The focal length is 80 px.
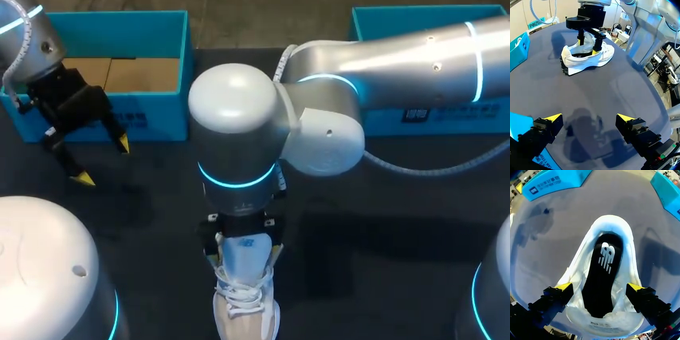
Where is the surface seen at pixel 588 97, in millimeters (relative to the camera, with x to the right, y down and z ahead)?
(-25, 50, 285)

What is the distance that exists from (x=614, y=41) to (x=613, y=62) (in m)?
1.986

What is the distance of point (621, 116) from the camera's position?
100 mm

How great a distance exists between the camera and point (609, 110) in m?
0.274

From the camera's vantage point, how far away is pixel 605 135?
0.747 ft

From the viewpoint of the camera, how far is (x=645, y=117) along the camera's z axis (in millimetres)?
275

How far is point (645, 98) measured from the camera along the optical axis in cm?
32.0

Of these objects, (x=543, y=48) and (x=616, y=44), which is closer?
(x=543, y=48)

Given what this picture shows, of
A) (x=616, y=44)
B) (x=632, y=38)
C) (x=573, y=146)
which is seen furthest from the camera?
(x=632, y=38)

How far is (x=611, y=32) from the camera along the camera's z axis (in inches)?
76.42

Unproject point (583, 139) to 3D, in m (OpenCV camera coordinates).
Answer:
(-0.038, 0.191, 0.211)

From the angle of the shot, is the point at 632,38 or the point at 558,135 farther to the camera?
the point at 632,38

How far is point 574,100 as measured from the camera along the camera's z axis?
0.273 metres

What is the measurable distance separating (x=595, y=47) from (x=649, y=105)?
1.242 ft

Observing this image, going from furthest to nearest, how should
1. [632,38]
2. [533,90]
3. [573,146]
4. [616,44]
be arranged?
[632,38] > [616,44] > [533,90] > [573,146]

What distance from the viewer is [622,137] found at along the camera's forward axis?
0.226 metres

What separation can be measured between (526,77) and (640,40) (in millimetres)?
935

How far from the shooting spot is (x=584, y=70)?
0.343m

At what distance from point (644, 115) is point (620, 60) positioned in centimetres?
32.7

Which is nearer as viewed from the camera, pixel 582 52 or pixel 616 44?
pixel 582 52

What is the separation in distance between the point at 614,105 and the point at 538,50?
59.2 cm

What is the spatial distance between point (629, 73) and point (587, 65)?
231 millimetres

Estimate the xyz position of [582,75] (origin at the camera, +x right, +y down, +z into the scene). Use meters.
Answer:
(-0.057, -0.044, 0.329)
